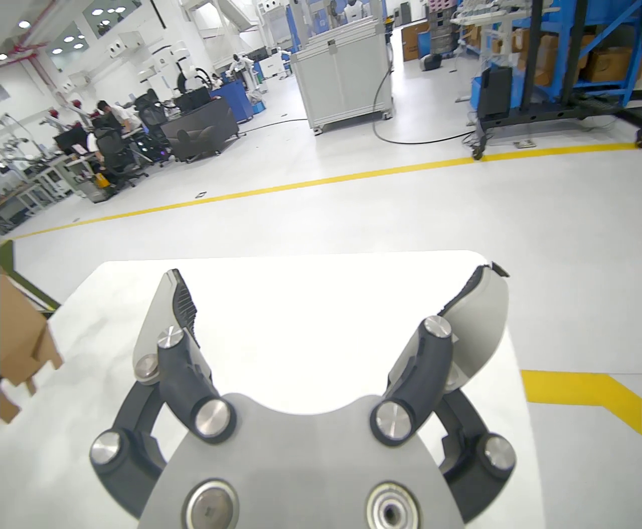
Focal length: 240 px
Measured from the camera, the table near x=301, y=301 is 41 cm away.
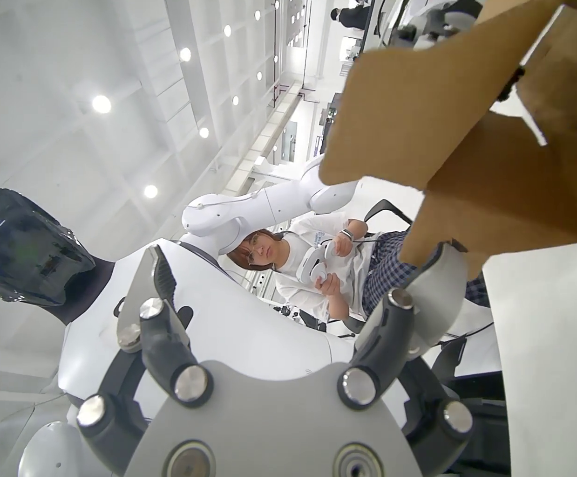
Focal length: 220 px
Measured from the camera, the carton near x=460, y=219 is 9 cm away.
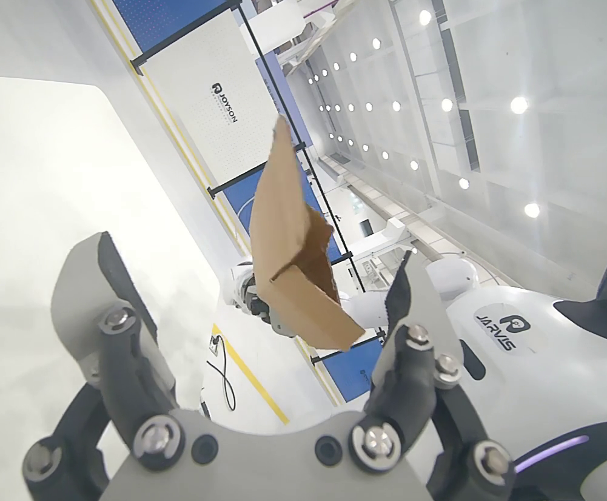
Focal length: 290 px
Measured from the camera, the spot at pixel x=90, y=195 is 43 cm away.
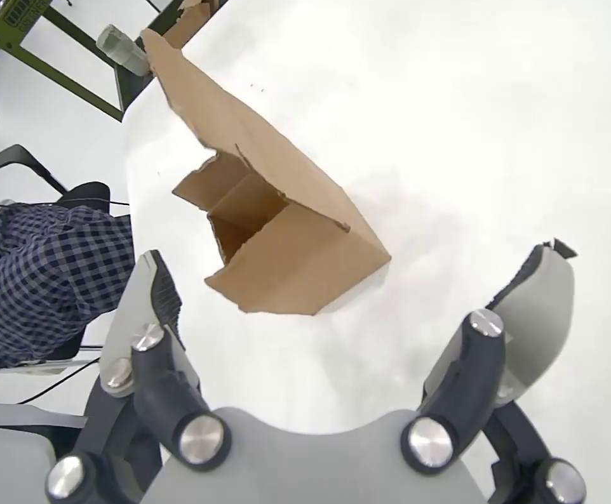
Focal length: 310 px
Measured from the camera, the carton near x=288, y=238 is 15 cm away.
